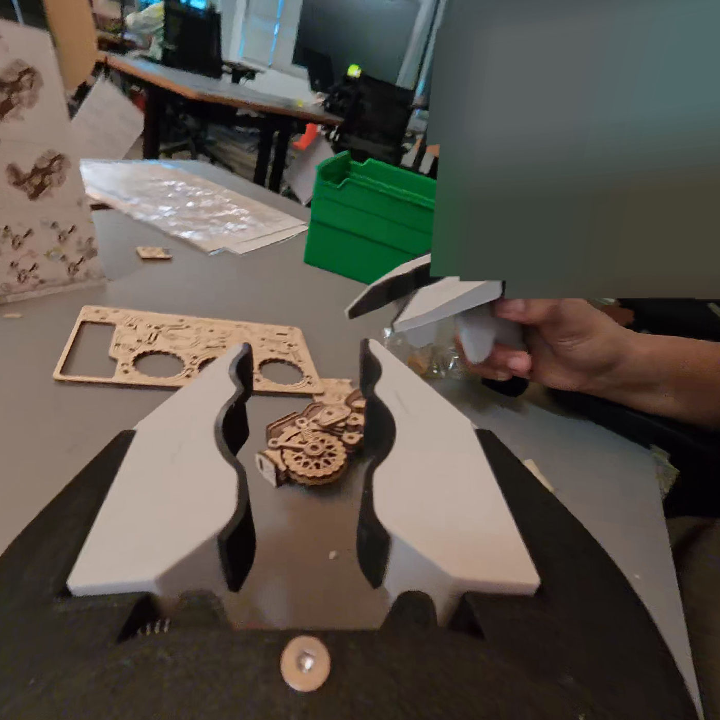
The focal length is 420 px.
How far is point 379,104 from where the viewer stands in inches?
120.33

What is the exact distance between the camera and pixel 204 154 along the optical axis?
11.593 feet

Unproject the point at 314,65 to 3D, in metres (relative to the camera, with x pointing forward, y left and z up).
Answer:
(3.287, 0.384, 2.237)

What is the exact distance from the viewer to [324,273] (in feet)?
1.598

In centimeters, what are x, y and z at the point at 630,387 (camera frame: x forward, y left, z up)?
(35.7, -21.0, -2.4)

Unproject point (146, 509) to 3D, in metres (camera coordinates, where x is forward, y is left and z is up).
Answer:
(0.069, 0.038, -0.027)

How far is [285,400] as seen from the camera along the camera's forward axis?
27.5cm

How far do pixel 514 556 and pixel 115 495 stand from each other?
0.069 m

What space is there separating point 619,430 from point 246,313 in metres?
0.338

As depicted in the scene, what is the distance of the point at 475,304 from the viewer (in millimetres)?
238

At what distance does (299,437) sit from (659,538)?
0.797 feet

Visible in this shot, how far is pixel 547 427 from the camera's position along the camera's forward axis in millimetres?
360

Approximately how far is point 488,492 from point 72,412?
22.1 cm

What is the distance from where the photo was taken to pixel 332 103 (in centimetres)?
338.1

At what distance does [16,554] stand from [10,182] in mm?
301

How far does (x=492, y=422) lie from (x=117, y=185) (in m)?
0.524

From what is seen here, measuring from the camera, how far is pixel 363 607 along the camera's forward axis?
0.178 meters

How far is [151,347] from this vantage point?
0.881 ft
